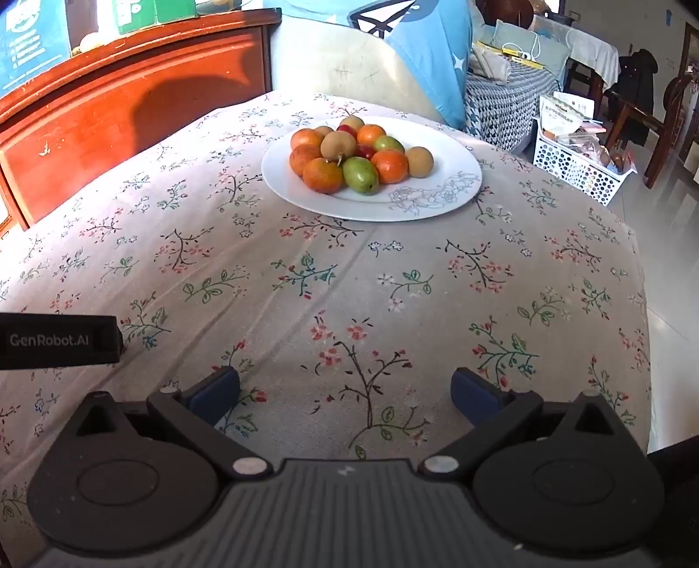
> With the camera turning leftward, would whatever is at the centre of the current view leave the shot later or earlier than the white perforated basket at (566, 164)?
Later
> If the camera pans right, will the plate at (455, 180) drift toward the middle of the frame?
Yes
